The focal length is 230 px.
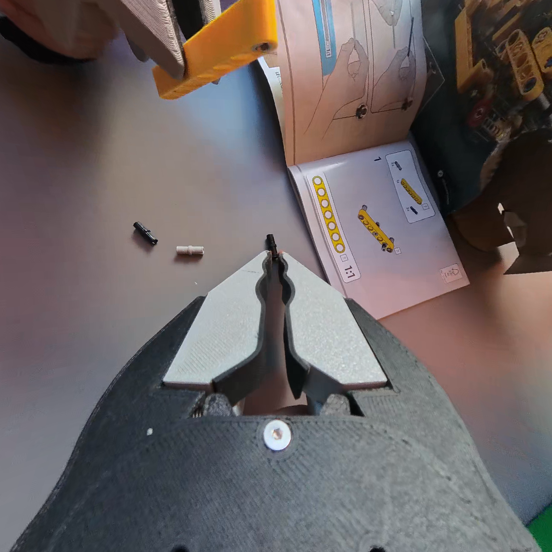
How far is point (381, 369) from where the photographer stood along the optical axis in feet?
0.223

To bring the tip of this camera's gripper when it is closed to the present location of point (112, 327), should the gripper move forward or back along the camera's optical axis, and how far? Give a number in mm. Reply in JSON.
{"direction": "back", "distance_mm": 19}

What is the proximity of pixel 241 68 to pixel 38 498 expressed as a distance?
0.289m

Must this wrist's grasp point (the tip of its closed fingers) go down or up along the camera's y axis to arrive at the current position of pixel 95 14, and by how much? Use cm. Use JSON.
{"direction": "up", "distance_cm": 10.9}

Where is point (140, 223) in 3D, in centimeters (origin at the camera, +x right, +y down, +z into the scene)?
(-8.3, -3.2, 14.2)

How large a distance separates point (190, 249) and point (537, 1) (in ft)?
0.667

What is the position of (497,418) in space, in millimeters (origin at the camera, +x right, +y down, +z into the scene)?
(150, 97, 157)

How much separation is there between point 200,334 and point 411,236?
16.1cm

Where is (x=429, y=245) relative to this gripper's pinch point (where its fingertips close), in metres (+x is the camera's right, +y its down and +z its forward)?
(0.113, -0.009, 0.016)

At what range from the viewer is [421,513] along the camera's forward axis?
0.040 m

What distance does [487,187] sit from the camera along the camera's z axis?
16.2 centimetres

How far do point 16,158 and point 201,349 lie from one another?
0.584 ft

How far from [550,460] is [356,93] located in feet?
0.904

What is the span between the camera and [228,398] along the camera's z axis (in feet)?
0.225

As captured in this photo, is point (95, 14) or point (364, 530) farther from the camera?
point (95, 14)

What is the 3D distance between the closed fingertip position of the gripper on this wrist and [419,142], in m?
0.150

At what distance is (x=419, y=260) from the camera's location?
16.6cm

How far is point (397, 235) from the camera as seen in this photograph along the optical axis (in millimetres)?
167

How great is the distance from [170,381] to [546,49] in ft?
0.671

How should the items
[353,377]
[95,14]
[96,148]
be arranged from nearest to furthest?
1. [353,377]
2. [95,14]
3. [96,148]

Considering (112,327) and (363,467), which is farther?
(112,327)

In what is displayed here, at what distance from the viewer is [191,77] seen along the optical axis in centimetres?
6.9

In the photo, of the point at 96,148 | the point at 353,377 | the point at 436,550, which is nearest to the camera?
the point at 436,550

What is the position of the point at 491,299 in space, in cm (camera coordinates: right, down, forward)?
(16.0, 1.7, 17.2)

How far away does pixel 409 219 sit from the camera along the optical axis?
170mm

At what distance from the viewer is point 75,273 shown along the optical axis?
13.5cm

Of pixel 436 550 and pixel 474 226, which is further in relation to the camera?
pixel 474 226
